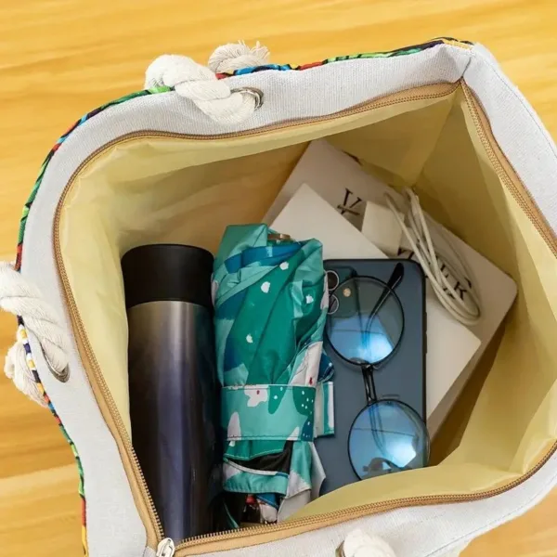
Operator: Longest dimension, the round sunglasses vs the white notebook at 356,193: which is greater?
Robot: The white notebook
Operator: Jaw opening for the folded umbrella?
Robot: 7.9 centimetres
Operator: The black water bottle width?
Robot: 5.9 centimetres
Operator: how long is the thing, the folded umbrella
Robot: 20.9 centimetres
